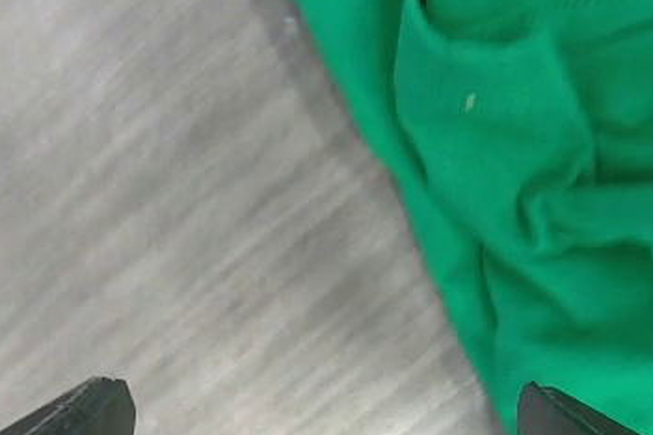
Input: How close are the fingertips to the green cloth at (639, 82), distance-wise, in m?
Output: 0.095m, roughly.
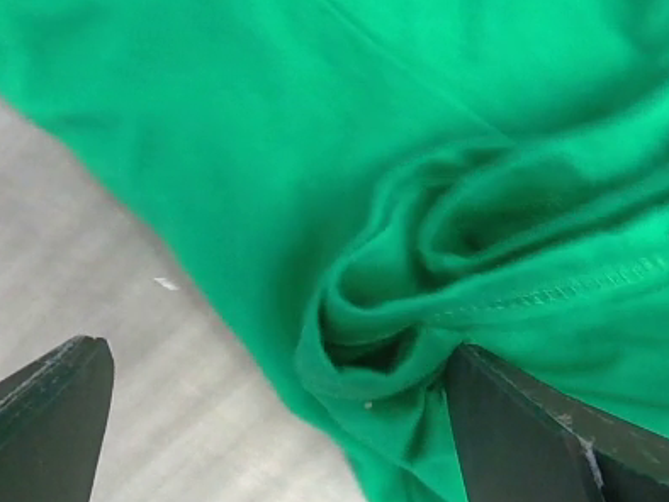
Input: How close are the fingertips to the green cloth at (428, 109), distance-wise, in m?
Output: 0.069m, roughly.
